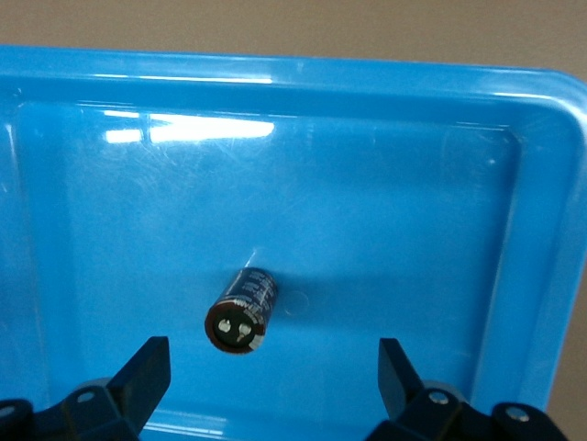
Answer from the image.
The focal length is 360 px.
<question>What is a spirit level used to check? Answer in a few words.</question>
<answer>whether a surface is level</answer>
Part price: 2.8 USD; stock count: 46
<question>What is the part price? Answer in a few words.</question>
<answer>2.8 USD</answer>
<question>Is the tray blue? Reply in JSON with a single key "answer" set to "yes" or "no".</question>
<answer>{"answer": "yes"}</answer>
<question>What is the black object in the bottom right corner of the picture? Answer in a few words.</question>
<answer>a gripper finger</answer>
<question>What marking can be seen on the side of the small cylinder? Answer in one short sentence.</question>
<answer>It has small pale printed lettering on its dark side.</answer>
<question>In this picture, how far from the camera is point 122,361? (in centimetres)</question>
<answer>23.7 centimetres</answer>
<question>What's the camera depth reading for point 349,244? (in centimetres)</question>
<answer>20.5 centimetres</answer>
